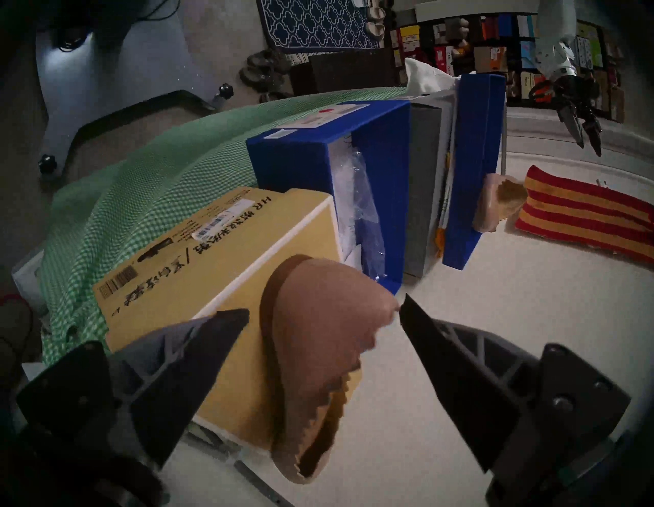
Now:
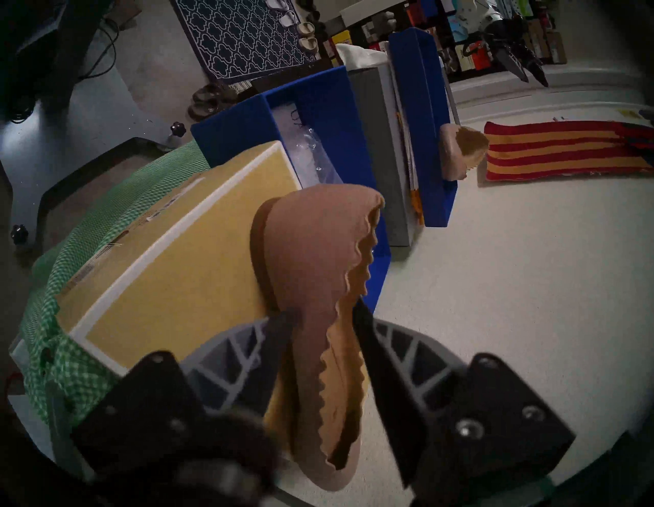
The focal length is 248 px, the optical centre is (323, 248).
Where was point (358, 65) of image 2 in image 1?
[422, 85]
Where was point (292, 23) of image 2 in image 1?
[364, 5]
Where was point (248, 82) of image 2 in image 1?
[306, 56]
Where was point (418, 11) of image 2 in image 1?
[492, 26]
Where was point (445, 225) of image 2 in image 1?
[460, 268]
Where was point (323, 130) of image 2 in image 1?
[371, 156]
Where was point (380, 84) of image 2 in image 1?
[440, 123]
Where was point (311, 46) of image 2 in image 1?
[377, 32]
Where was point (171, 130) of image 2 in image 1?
[219, 91]
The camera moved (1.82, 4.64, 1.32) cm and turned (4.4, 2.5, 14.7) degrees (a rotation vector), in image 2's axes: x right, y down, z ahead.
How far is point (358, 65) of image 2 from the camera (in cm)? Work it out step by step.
Match in image 1: (422, 85)
Lens distortion: too large to triangulate
Depth ≈ 43.5 cm
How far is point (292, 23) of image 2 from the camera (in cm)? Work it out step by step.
Match in image 1: (364, 5)
Lens distortion: too large to triangulate
Depth ≈ 167.7 cm
